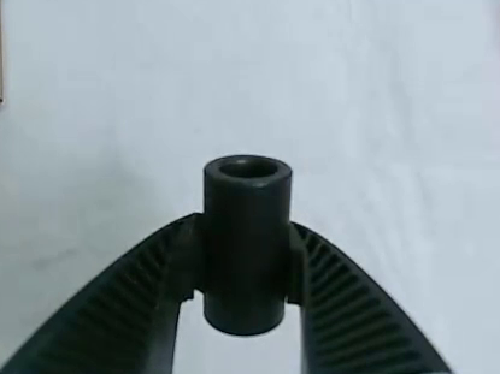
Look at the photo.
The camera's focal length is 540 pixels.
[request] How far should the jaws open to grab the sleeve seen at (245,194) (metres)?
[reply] roughly 0.021 m
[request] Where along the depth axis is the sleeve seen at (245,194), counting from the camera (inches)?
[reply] roughly 4.7 in
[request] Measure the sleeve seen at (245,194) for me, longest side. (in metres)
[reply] roughly 0.044 m
